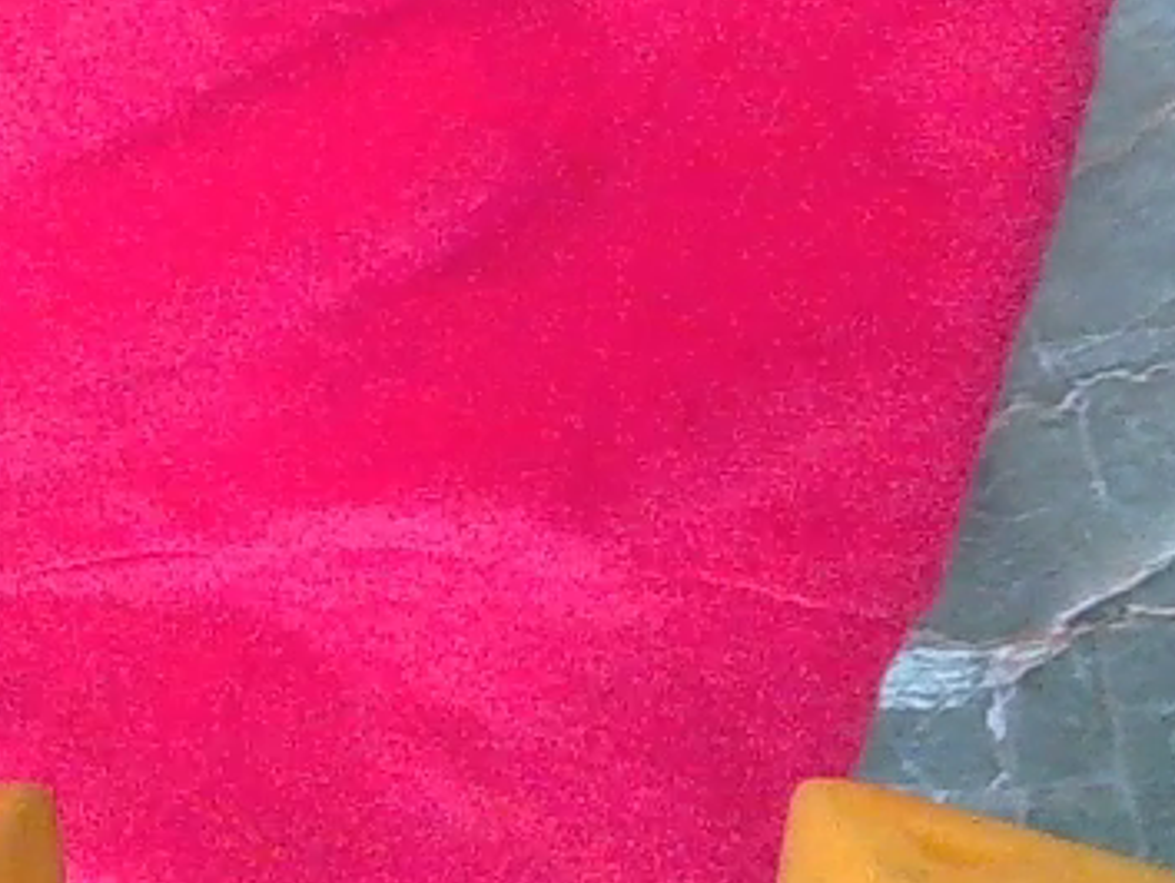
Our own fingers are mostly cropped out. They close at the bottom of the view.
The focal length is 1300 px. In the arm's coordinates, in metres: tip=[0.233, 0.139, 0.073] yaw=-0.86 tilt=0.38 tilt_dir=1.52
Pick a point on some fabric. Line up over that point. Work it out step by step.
Fabric: pixel (197, 200)
Spot straight below the gripper: (558, 572)
Offset right in the picture: about -0.041 m
Offset up in the picture: about 0.042 m
Picture right, in the arm's axes = (cos(yaw), sin(yaw)) = (cos(-0.86), sin(-0.86)) = (0.652, -0.758)
Picture up, in the arm's axes = (-sin(yaw), cos(yaw)) = (0.758, 0.652)
Move = offset right * picture right + offset up * picture up = -0.041 * (0.652, -0.758) + 0.042 * (0.758, 0.652) = (0.005, 0.058) m
New position = tip + move = (0.233, 0.139) + (0.005, 0.058) = (0.238, 0.197) m
Distance to move = sqrt(0.005^2 + 0.058^2) = 0.058 m
Lined up before the move (within 0.02 m)? 0.058 >= 0.02, so no
